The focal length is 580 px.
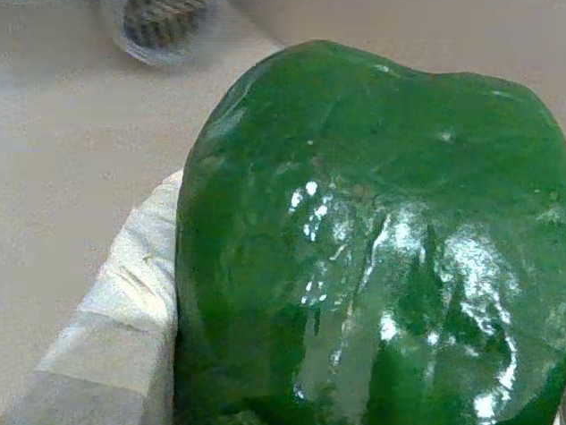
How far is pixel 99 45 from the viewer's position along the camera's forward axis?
1.179 ft

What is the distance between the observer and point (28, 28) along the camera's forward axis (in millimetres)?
376

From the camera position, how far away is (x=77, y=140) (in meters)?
0.289

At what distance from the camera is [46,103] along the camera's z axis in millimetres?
314

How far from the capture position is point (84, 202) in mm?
256

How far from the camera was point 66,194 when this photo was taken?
260 millimetres
